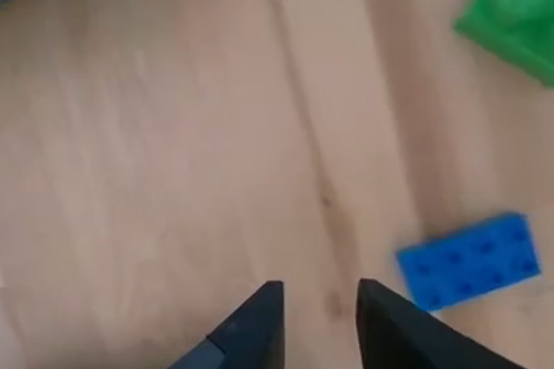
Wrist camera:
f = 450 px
Tell me whether the blue block at 469,261 needs to go down or up in the image to reach the green block at 536,24.
Answer:
up
Compared with 8 centimeters, is the blue block at 469,261 wider?
Answer:
no
If we moved the blue block at 469,261 instead of the camera, which way sideways would it need to go to be horizontally centred in the photo?
Answer:
left
